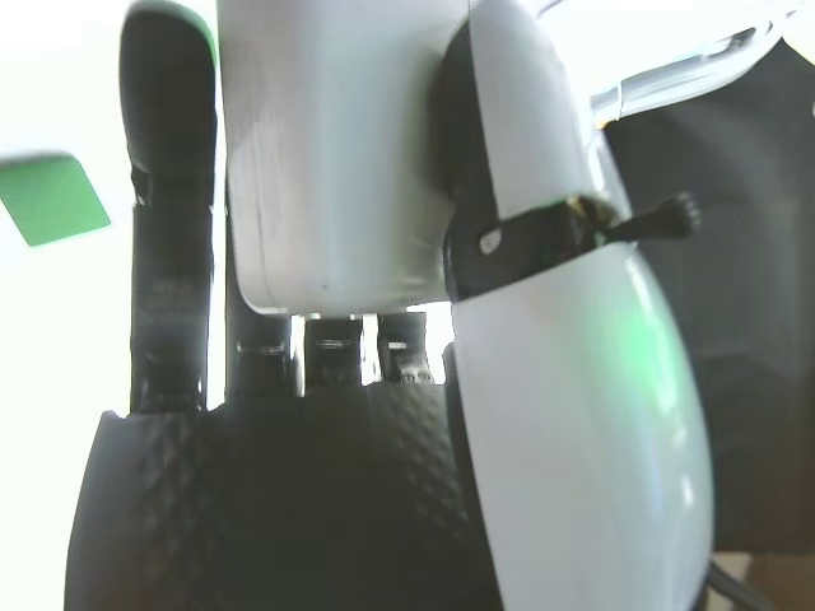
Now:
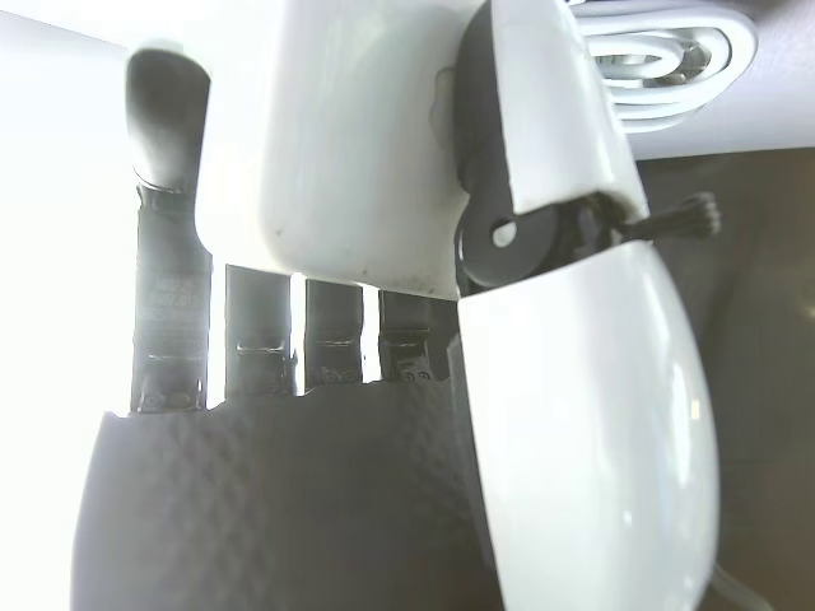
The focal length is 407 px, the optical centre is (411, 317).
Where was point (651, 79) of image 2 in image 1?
[711, 55]
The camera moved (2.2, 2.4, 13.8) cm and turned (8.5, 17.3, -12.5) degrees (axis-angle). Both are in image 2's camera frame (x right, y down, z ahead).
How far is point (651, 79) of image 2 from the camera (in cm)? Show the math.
Match in image 1: (711, 55)
Lens distortion: too large to triangulate
Depth ≈ 19.5 cm
